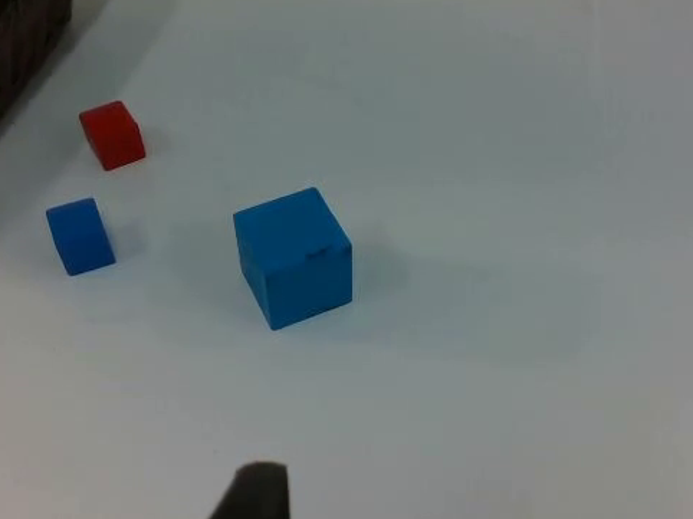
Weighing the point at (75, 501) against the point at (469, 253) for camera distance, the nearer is the point at (75, 501).
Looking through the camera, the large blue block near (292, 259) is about 45.1 centimeters away.
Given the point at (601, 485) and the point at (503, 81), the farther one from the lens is the point at (503, 81).
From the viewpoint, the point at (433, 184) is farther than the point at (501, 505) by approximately 14.8 centimeters.
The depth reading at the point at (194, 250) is 52.3 centimeters.
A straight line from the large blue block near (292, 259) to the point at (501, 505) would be 15.8 centimeters long.
